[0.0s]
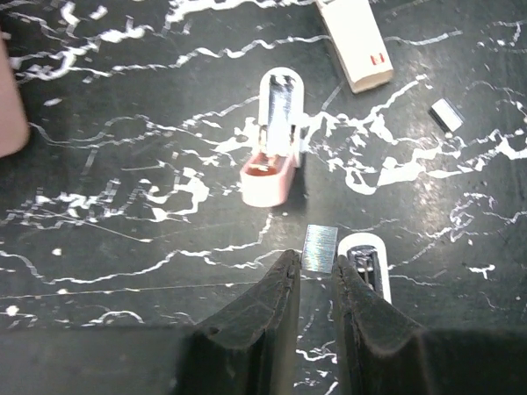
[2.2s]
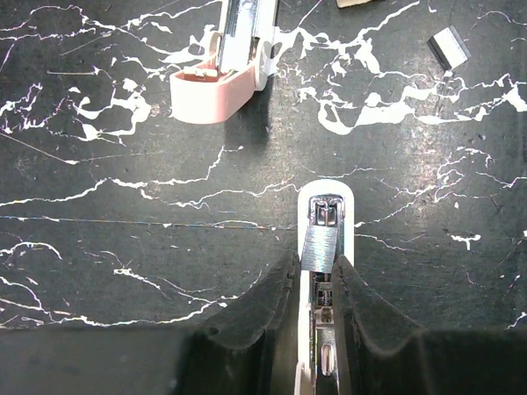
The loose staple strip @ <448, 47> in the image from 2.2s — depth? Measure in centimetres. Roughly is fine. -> Around 20 cm
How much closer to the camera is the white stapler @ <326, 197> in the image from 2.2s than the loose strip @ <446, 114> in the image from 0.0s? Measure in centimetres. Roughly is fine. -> 5 cm
